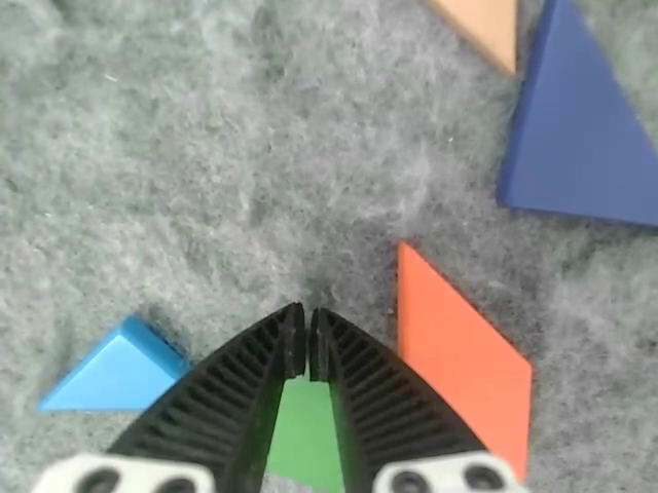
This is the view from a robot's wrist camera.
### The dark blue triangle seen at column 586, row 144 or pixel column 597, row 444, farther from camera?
pixel column 597, row 444

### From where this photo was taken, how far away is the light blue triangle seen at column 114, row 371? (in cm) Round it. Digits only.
12

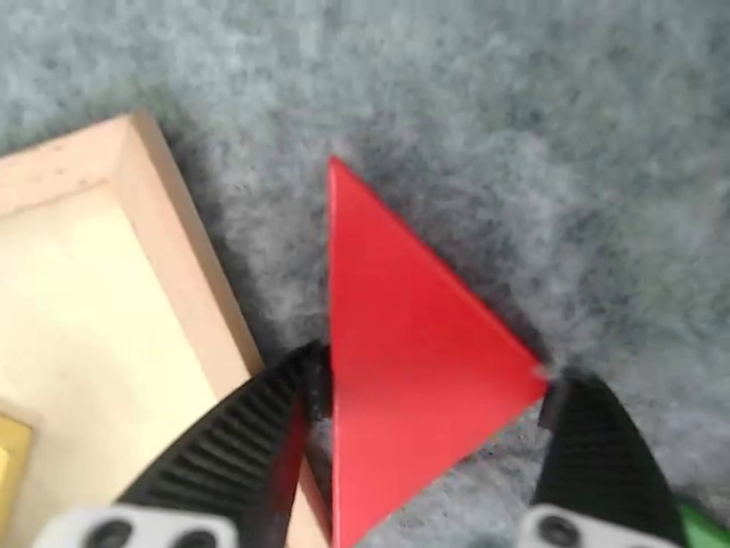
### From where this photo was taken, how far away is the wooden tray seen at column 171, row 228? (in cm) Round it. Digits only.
10

